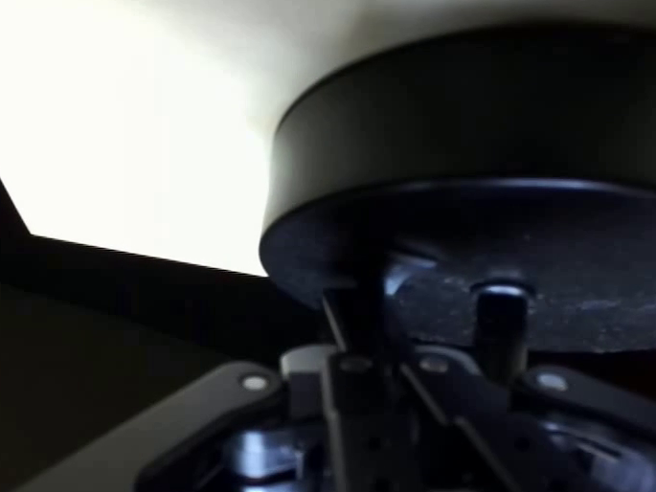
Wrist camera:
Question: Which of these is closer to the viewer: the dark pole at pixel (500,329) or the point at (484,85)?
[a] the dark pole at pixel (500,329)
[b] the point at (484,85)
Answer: [b]

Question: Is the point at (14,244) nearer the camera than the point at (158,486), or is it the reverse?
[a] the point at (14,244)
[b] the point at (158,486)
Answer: [b]

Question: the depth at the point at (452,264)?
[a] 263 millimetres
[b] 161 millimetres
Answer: [b]

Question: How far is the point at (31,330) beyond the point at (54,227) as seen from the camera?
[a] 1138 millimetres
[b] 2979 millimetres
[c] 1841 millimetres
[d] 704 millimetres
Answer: [c]

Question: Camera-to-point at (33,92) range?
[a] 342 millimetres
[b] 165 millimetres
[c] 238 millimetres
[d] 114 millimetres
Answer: [b]

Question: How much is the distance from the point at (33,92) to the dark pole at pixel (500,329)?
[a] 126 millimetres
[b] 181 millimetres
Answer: [a]

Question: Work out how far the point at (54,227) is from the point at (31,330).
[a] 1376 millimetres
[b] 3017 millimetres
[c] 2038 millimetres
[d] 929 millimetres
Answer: [c]

